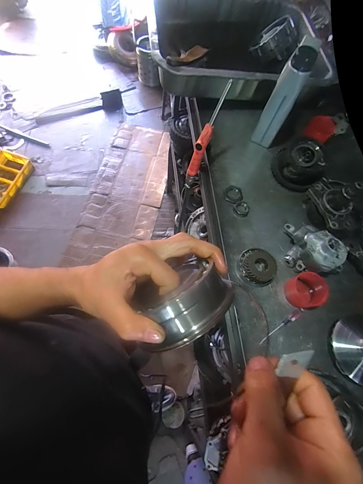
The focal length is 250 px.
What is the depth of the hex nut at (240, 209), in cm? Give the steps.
Edges: (232, 209), (249, 209)
True span ~ 4.0 cm
Apparent span = 249 - 232 = 17 px
Depth = focal length * true span / apparent span = 250 * 4.0 / 17 = 58.8 cm
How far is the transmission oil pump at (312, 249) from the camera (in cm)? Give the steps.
Edges: (283, 256), (347, 256)
True span ~ 13.5 cm
Apparent span = 347 - 283 = 64 px
Depth = focal length * true span / apparent span = 250 * 13.5 / 64 = 52.7 cm
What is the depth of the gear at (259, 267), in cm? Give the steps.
Edges: (237, 267), (277, 267)
True span ~ 8.5 cm
Apparent span = 277 - 237 = 40 px
Depth = focal length * true span / apparent span = 250 * 8.5 / 40 = 53.1 cm
